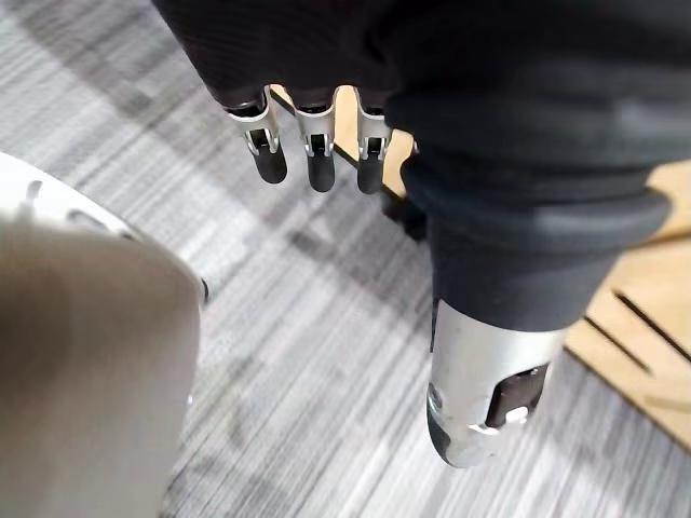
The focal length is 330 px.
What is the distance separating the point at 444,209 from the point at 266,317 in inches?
21.98

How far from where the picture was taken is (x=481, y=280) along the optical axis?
6.8 centimetres

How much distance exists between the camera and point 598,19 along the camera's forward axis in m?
0.039

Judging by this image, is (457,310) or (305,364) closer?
(457,310)

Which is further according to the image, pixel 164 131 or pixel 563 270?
pixel 164 131

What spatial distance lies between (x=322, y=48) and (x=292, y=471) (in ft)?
2.132

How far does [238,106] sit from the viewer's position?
110 millimetres

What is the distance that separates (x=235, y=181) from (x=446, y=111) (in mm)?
598

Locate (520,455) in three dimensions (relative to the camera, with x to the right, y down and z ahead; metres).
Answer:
(0.355, 0.399, 0.699)

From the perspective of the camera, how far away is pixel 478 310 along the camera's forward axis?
72 mm

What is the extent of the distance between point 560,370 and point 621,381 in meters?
0.126

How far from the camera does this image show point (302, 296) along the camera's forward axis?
2.006 ft

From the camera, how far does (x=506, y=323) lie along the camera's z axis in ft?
0.230

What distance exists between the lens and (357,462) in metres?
0.601

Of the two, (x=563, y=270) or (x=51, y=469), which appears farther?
(x=51, y=469)

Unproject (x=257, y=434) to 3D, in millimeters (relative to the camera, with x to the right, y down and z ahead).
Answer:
(-166, 283, 560)

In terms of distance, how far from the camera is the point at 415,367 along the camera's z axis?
65.3cm

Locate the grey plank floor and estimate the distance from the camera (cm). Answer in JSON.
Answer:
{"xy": [303, 357], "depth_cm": 59.8}
